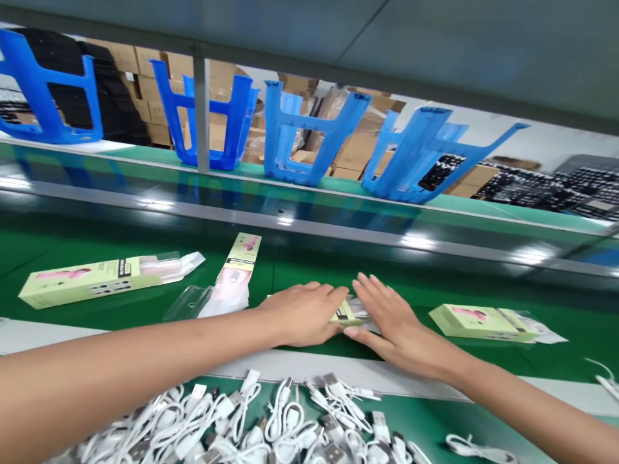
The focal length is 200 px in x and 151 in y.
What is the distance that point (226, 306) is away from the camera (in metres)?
0.261

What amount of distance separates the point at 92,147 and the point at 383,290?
4.462 ft

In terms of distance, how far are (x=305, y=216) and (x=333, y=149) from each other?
43.9cm

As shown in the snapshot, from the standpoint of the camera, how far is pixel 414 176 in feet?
3.888

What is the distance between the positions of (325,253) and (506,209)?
108.6 cm

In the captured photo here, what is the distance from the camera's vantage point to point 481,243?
1.365 meters

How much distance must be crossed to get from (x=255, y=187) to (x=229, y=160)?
0.651ft

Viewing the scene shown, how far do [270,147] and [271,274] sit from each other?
77.1 cm

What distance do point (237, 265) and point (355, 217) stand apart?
3.027 ft

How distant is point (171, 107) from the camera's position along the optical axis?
0.676 m

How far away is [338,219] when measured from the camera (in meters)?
1.162

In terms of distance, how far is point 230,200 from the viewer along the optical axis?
38.01 inches

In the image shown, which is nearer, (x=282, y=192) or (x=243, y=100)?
(x=243, y=100)

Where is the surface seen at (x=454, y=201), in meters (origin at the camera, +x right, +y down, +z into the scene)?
(0.779, -0.223, 1.288)

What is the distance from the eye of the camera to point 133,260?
0.885 ft

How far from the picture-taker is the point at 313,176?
95.8 centimetres

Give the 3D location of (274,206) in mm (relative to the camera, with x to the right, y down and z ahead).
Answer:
(-187, -175, 1041)

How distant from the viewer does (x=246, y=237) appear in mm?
405

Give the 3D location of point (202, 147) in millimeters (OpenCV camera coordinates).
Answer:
(-419, -440, 731)
